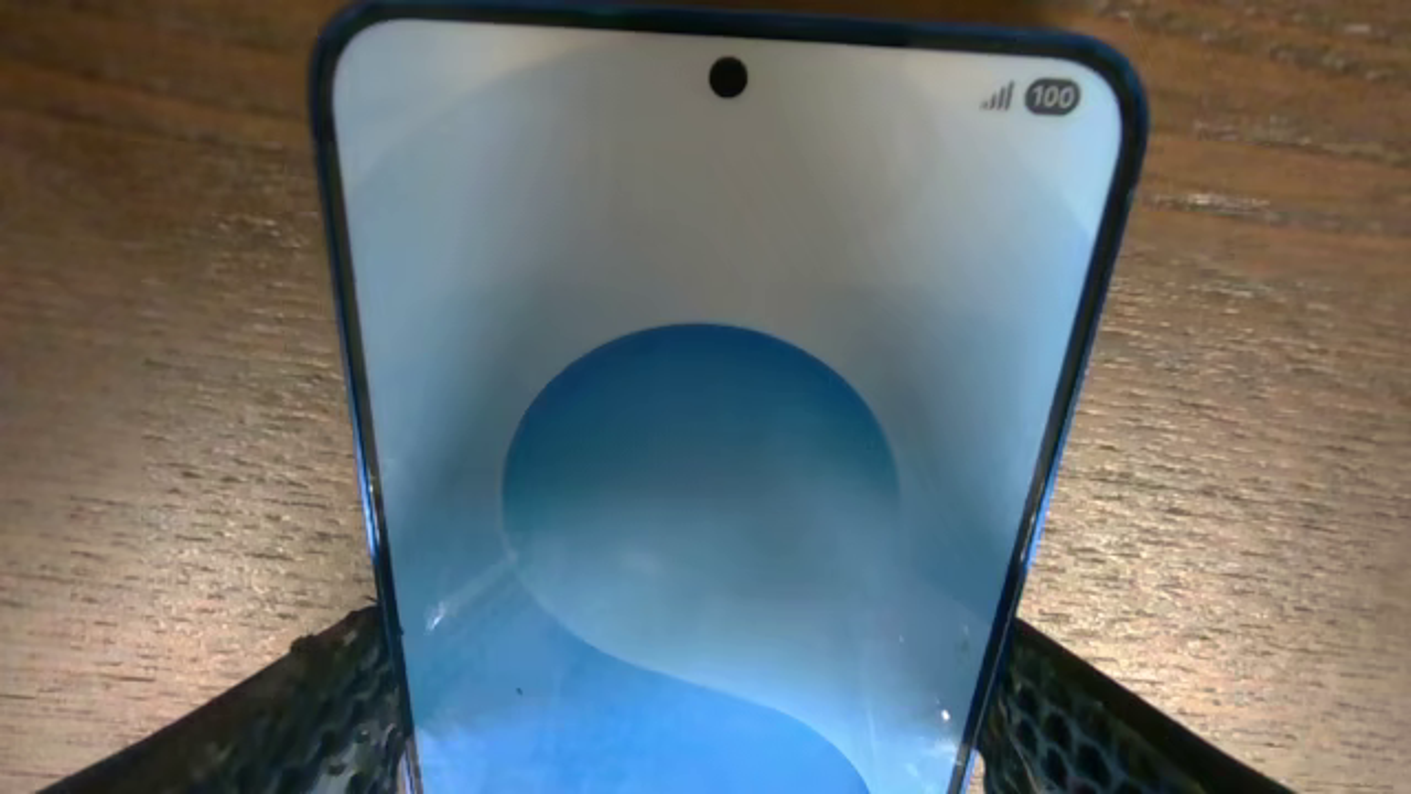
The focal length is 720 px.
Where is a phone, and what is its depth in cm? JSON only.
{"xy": [722, 234], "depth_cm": 6.6}
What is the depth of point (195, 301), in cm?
8.2
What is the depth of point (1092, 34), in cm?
7.1
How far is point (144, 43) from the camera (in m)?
0.07
